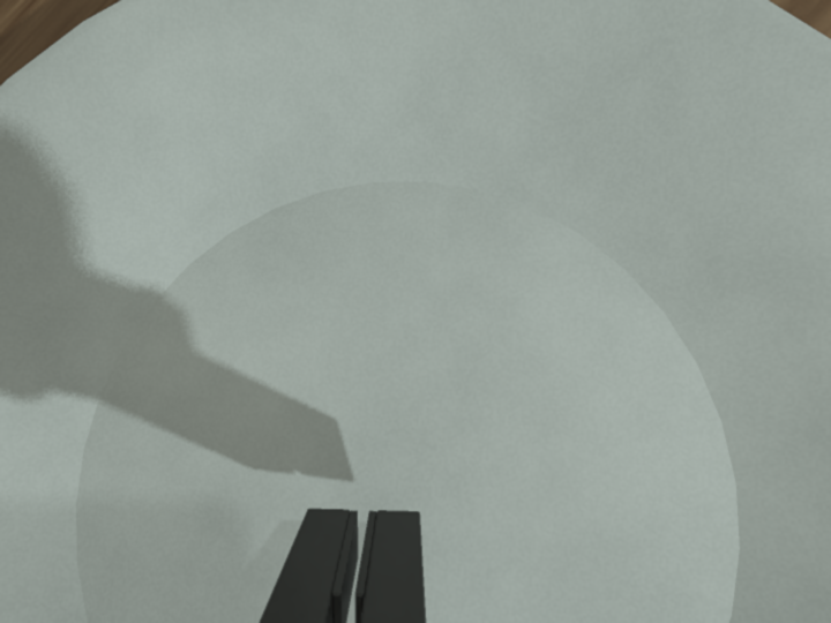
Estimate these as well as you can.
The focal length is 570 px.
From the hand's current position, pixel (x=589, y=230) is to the right.
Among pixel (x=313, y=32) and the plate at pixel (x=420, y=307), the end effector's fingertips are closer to the plate.
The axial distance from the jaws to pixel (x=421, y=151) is 44 mm.
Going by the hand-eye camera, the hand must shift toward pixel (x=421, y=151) up.
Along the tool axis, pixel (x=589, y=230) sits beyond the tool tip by 35 mm.
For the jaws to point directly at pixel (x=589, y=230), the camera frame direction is up.
